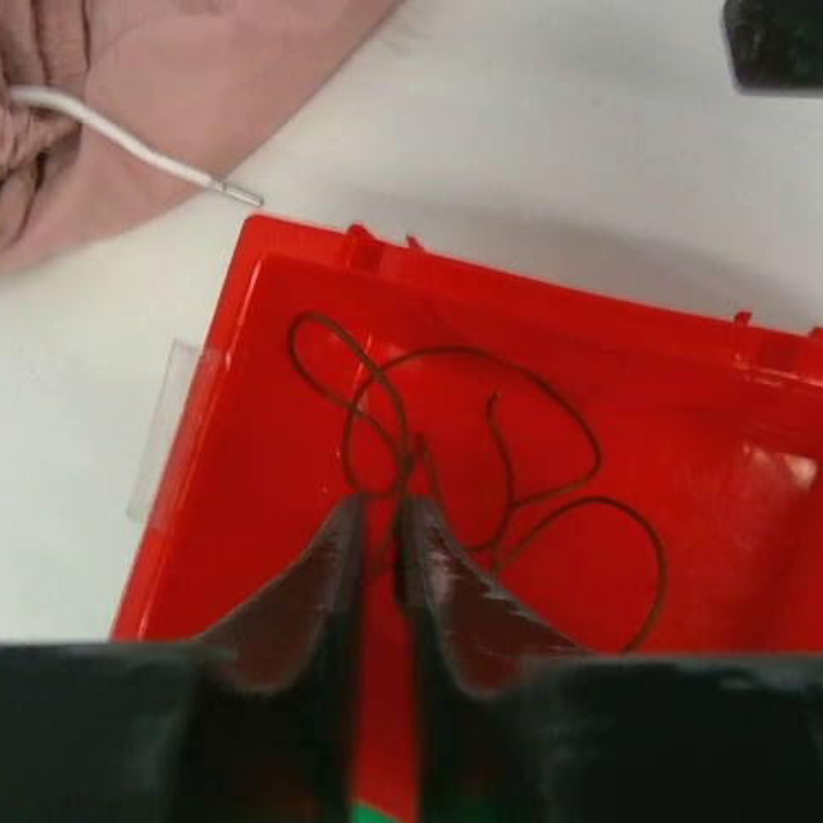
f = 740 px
Q1. If the white drawstring slid sideways at a constant speed, which way, left or right, would get it out of the photo sooner?
A1. Left.

Q2. After a quarter turn to the right, which edge would the white drawstring be closer to, the top or bottom?
A2. Top.

